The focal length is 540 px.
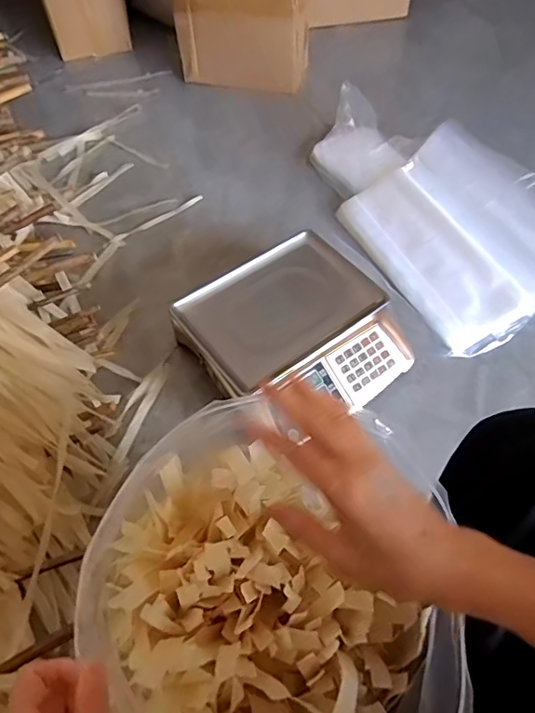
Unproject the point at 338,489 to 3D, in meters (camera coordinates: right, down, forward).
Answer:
(0.043, 0.079, 0.320)

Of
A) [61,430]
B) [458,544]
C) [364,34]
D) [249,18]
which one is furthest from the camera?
[364,34]

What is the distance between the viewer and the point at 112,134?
56.80 inches

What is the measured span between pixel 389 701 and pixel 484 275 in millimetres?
856

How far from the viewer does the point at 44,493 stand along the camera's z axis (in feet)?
2.606

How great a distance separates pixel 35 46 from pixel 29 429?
1.791 meters

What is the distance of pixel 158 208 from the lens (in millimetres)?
1293

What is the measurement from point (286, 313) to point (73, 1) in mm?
1265

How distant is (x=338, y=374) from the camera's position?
937mm

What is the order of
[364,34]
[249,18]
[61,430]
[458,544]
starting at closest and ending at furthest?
[458,544] < [61,430] < [249,18] < [364,34]

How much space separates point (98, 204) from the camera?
130.3 centimetres

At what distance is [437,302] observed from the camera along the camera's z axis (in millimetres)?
1072

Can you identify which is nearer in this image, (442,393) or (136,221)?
(442,393)

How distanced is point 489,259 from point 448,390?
32.5 cm

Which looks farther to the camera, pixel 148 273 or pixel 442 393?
pixel 148 273

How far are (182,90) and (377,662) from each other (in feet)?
5.254

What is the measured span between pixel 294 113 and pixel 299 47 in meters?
0.209

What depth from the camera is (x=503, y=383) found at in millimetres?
986

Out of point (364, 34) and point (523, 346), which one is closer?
point (523, 346)

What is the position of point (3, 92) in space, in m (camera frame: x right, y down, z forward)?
(-0.530, -0.533, 1.102)

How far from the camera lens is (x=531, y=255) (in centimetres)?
108.1

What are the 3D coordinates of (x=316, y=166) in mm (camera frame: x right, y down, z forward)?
(128, -484, 1346)

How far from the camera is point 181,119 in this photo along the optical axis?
1.565 metres
